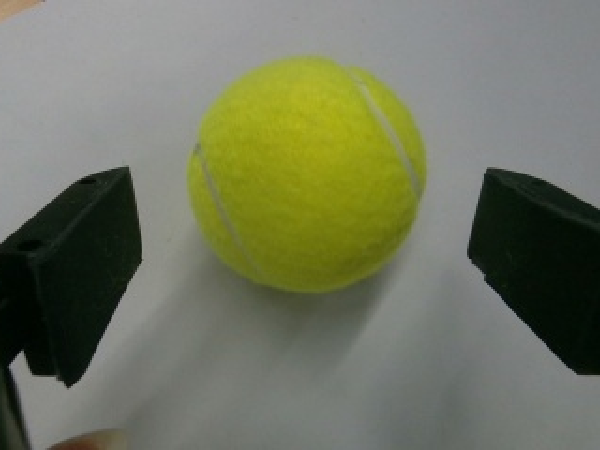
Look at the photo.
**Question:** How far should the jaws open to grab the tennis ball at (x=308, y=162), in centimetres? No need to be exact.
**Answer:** Probably around 6 centimetres.

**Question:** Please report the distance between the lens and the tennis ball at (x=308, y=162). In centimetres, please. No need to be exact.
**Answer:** About 9 centimetres.

